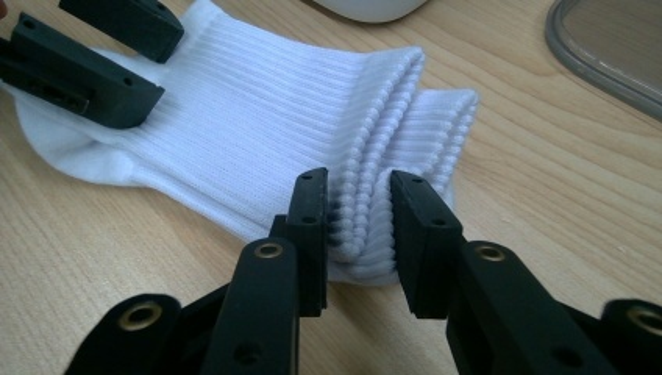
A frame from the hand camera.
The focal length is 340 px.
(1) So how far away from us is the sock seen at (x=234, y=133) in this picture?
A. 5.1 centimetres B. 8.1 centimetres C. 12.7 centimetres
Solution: C. 12.7 centimetres
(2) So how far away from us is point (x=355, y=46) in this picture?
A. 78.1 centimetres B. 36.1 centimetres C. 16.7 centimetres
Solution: C. 16.7 centimetres
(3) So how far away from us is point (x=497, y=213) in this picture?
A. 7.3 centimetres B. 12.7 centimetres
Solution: B. 12.7 centimetres
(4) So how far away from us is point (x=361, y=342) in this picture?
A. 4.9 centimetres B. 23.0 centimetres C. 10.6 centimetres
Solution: C. 10.6 centimetres
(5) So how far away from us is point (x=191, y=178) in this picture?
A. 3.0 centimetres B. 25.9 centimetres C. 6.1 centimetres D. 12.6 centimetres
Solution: D. 12.6 centimetres
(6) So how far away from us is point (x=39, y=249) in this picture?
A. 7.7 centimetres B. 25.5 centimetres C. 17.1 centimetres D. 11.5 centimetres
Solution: D. 11.5 centimetres
